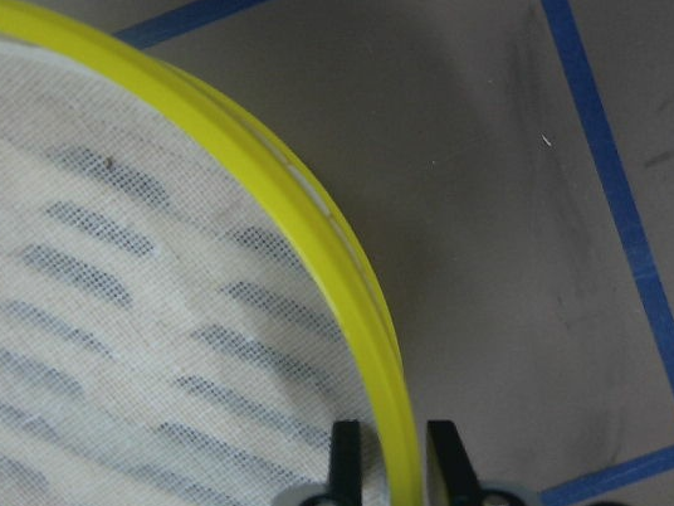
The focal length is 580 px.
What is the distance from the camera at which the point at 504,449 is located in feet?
0.794

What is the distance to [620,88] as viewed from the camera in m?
0.224

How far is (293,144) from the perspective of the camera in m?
0.232

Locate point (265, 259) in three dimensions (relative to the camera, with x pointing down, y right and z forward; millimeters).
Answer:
(2, -18, 145)

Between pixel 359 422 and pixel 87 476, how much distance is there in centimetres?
7.4

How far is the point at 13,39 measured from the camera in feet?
0.428

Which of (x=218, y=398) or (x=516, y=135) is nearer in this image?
(x=218, y=398)

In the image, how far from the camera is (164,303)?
5.93 inches

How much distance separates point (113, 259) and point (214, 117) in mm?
57

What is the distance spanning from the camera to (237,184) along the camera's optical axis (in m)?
0.140

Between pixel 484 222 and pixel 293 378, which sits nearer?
pixel 293 378

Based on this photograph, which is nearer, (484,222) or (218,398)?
(218,398)

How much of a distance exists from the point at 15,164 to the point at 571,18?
20.0 centimetres

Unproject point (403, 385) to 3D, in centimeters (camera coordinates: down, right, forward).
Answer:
(2.8, 1.4, 12.2)

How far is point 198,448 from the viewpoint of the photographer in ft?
0.509

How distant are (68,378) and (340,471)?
76 millimetres

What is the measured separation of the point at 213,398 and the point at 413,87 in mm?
141

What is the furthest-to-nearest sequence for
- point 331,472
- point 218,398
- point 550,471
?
point 550,471 → point 218,398 → point 331,472

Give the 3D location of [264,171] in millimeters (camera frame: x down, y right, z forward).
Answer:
(-16, -14, 113)

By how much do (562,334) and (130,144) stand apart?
18.1 cm

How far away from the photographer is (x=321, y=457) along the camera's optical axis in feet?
0.501

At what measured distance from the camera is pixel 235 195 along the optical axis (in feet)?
0.464

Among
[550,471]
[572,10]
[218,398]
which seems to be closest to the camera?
[218,398]
